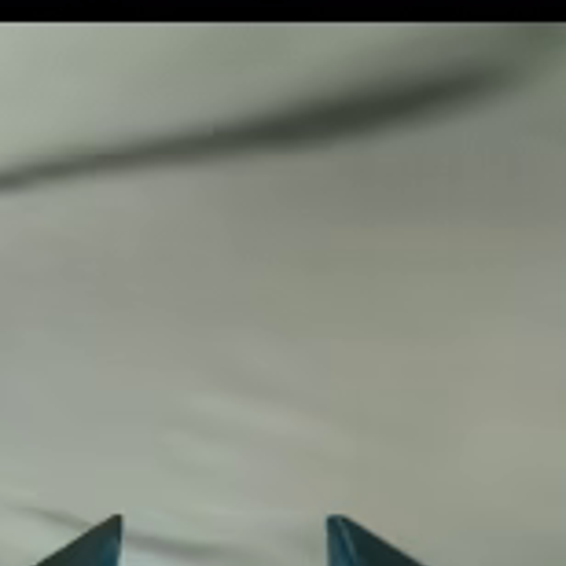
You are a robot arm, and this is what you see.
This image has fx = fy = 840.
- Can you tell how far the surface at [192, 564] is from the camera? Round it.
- It's 35 cm away.
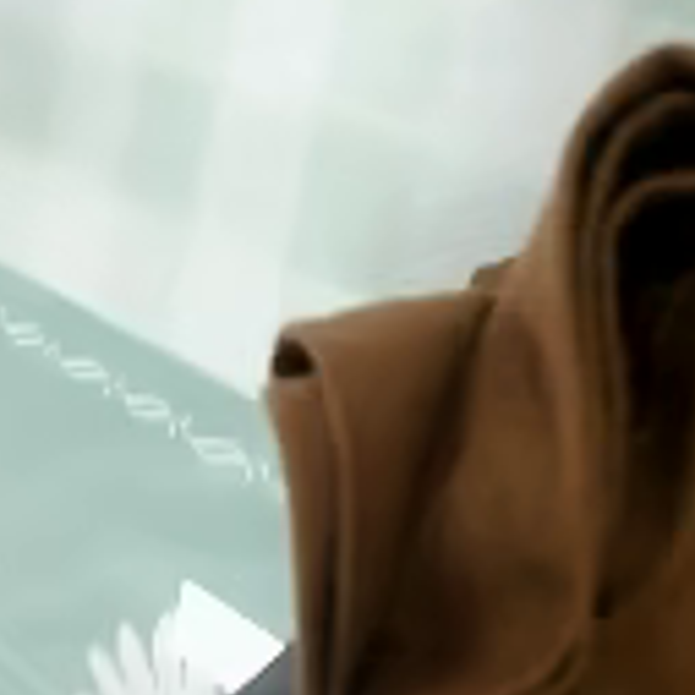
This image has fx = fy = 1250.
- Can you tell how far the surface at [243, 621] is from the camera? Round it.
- It's 35 cm away.
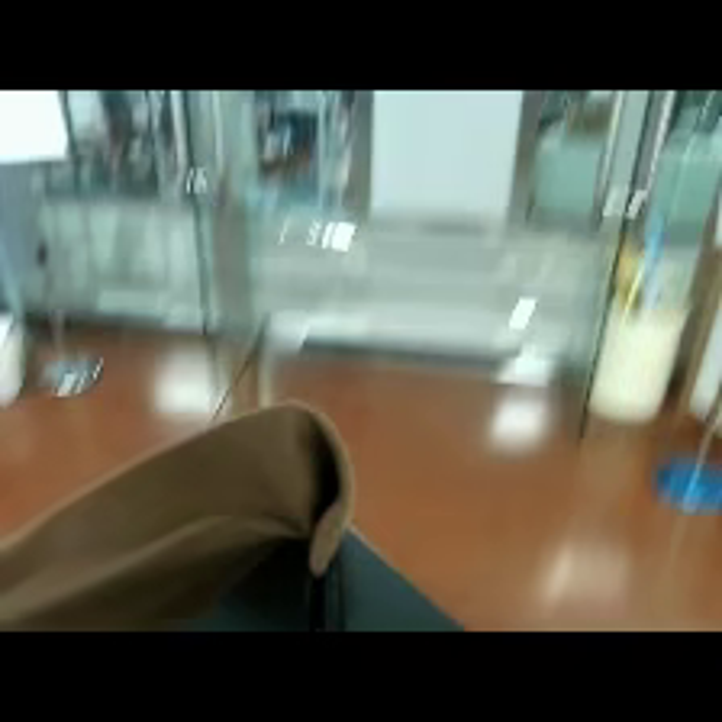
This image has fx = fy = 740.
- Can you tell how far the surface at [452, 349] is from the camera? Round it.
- It's 149 cm away.
